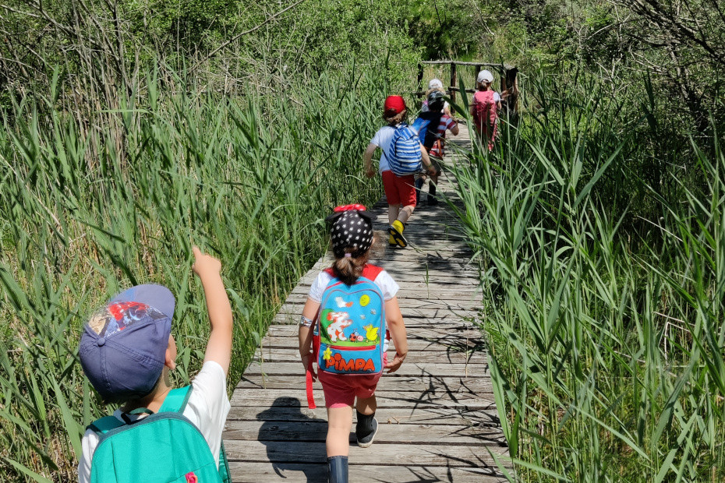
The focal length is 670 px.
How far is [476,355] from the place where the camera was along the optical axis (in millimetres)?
3486

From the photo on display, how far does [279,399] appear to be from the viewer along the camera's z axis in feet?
10.2

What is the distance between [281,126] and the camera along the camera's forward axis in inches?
198

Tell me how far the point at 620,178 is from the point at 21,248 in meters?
3.50

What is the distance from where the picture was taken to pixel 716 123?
459 cm

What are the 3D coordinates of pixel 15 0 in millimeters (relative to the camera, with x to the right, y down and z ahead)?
(-3244, -2259, 6254)

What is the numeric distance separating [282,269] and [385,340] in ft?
6.13

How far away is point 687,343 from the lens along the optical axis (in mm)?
3553

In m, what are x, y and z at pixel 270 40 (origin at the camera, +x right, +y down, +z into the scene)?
(-1.01, -2.22, 7.38)

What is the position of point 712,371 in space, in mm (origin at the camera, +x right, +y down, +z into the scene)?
(976, 364, 1860)

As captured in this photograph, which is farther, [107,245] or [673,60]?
[673,60]

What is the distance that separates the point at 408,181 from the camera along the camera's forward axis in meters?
5.16

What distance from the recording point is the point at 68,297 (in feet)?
10.8

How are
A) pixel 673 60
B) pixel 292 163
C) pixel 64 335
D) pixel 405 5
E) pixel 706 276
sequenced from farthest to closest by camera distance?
pixel 405 5
pixel 673 60
pixel 292 163
pixel 706 276
pixel 64 335

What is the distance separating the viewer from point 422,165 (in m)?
5.09

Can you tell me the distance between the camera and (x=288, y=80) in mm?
5363

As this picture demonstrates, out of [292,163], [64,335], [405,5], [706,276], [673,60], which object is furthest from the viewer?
[405,5]

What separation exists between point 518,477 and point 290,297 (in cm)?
217

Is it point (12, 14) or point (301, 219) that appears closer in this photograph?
point (301, 219)

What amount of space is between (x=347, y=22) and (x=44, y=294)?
727 centimetres

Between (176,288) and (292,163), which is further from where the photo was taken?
(292,163)

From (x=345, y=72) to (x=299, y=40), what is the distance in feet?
4.43

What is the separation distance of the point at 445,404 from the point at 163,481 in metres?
1.89
